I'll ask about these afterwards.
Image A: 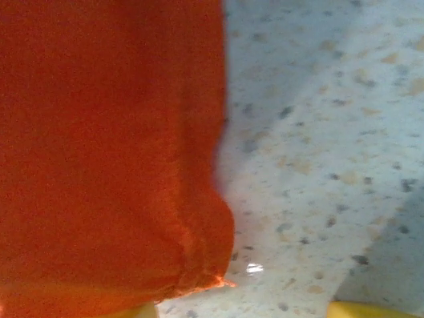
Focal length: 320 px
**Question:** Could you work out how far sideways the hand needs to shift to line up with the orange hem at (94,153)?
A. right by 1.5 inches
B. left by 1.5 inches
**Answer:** B.

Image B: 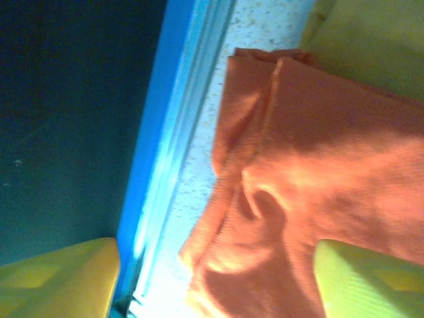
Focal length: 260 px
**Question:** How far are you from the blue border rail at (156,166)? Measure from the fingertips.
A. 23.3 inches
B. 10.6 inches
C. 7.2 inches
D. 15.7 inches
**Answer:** C.

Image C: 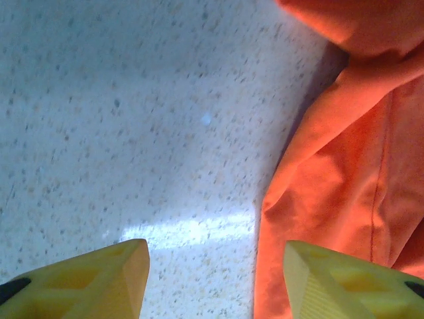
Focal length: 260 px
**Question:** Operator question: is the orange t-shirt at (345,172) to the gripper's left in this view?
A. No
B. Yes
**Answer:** A.

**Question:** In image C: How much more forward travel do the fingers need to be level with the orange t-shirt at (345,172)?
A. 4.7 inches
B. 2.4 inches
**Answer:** A.

